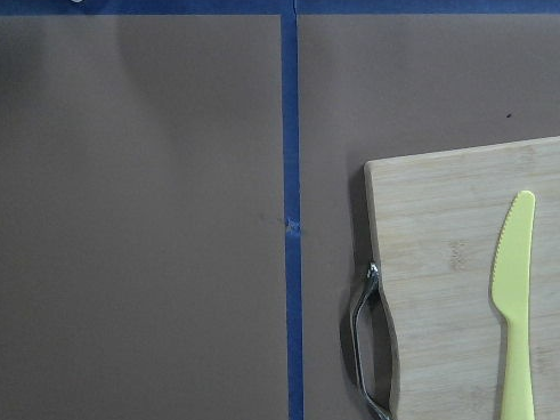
**How far does the camera sit from pixel (490,220) (cm)? A rough figure will do. Just the number.**
32

**Next, the distance between pixel (82,3) and pixel (159,0). Give it in cm. A rough figure will do. Just the number.**
4

**Find the distance between pixel (38,53) and the camera. Give it in cm. A rough figure will do. Just the number.**
32

**In three-dimensional space, how far apart are pixel (207,67) and pixel (224,128) (cm)? A rough figure will do. Just the number.**
4

**Estimate the camera's range to pixel (207,67). Give it in cm. A rough figure will do. Just the number.**
32

